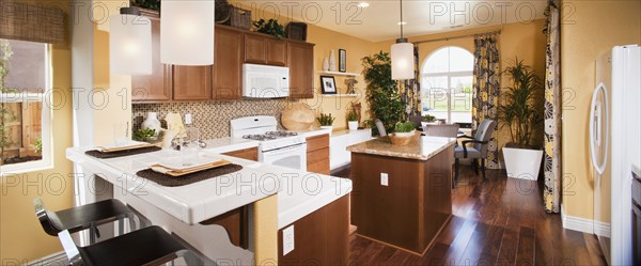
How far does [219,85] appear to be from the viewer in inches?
140

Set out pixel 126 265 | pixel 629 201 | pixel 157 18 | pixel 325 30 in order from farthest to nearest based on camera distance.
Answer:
pixel 325 30 → pixel 157 18 → pixel 629 201 → pixel 126 265

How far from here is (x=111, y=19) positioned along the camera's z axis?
5.89 feet

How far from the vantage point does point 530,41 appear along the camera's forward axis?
5344 millimetres

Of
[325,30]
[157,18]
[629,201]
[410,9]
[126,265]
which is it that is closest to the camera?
[126,265]

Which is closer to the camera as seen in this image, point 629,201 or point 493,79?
point 629,201

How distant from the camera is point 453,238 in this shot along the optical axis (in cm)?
300

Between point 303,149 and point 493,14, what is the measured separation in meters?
3.39

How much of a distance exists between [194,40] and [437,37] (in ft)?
18.8

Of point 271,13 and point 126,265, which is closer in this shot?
point 126,265

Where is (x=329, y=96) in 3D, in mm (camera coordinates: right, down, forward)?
(150, -600, 5590)

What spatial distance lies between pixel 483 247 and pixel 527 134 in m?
3.18

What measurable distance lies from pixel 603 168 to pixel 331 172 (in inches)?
138

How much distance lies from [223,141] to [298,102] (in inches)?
65.3

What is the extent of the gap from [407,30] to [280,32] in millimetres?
2678

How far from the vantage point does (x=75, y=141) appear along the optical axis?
2639 millimetres

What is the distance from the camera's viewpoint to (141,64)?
186cm

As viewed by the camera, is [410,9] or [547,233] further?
[410,9]

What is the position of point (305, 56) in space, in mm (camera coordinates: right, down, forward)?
(-213, -1060, 4664)

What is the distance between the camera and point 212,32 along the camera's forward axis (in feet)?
4.63

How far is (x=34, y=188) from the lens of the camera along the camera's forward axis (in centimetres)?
255

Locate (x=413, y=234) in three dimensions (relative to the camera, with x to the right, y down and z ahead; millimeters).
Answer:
(766, 831, 2771)

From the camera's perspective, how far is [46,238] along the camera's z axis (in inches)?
104
